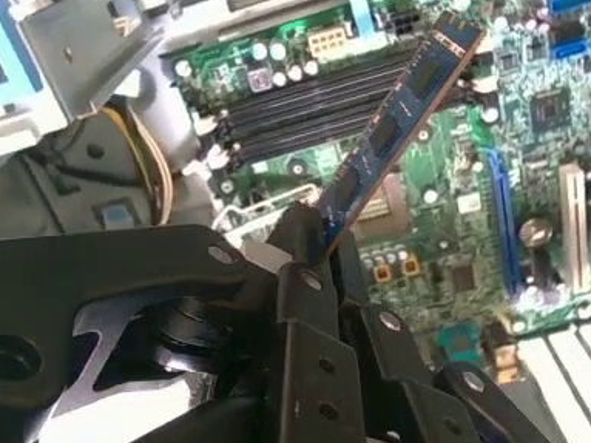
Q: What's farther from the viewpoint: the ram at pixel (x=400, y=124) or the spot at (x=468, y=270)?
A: The spot at (x=468, y=270).
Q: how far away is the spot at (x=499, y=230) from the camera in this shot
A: 0.376 metres.
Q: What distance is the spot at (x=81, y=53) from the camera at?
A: 0.224 metres.
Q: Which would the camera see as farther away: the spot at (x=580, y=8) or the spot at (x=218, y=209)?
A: The spot at (x=218, y=209).
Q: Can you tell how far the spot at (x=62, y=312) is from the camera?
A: 0.078 metres.
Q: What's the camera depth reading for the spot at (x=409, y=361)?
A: 0.110 metres.
